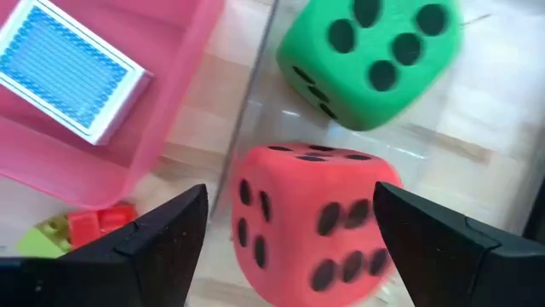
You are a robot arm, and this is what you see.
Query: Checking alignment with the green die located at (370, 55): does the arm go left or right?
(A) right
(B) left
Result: A
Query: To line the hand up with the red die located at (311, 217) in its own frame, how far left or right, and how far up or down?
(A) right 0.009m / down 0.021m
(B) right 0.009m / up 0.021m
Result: A
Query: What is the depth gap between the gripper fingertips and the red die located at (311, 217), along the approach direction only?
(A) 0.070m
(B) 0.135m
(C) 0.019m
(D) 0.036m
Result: C
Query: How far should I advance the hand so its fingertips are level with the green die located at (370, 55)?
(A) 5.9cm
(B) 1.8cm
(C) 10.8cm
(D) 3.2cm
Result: A
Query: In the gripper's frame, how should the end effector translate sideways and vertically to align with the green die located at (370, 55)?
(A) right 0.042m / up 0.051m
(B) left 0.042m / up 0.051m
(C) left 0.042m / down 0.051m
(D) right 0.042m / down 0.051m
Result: A
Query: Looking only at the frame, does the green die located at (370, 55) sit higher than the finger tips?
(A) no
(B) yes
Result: B
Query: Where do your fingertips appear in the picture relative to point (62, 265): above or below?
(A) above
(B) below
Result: A
